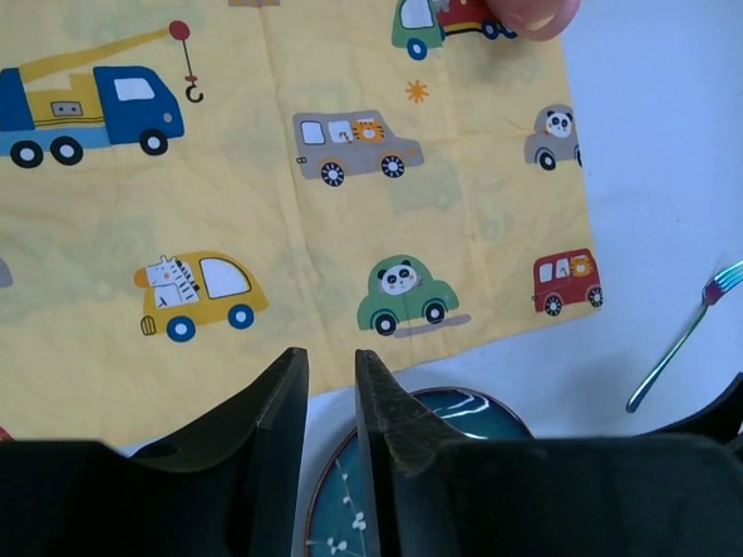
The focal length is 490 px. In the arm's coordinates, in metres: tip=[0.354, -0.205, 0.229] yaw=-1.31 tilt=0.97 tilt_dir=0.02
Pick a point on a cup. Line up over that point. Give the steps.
Cup: at (523, 14)
Going straight down, the gripper lands at: (239, 338)
Offset right in the image ≈ 0.219 m
Offset up in the image ≈ 0.260 m
Image right, in the arm's axes = (cos(yaw), sin(yaw)) = (cos(-1.31), sin(-1.31)) = (0.258, -0.966)
Image up, in the arm's axes = (-sin(yaw), cos(yaw)) = (0.966, 0.258)
Move = offset right × image right + offset up × image up = 0.219 × (0.258, -0.966) + 0.260 × (0.966, 0.258) = (0.308, -0.144) m
Goal = tip + move = (0.354, -0.205) + (0.308, -0.144) = (0.662, -0.349) m
Length of the move = √(0.308² + (-0.144)²) = 0.340 m
Lined up before moving (within 0.02 m)? 0.340 ≥ 0.02, so no
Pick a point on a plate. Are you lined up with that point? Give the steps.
Plate: at (334, 530)
Going straight down, the gripper lands at: (239, 338)
Offset right in the image ≈ 0.067 m
Offset up in the image ≈ -0.140 m
Image right, in the arm's axes = (cos(yaw), sin(yaw)) = (cos(-1.31), sin(-1.31)) = (0.258, -0.966)
Image up, in the arm's axes = (-sin(yaw), cos(yaw)) = (0.966, 0.258)
Move = offset right × image right + offset up × image up = 0.067 × (0.258, -0.966) + (-0.140) × (0.966, 0.258) = (-0.118, -0.101) m
Goal = tip + move = (0.354, -0.205) + (-0.118, -0.101) = (0.236, -0.306) m
Length of the move = √((-0.118)² + (-0.101)²) = 0.155 m
Lined up (within 0.02 m)? 0.155 ≥ 0.02, so no
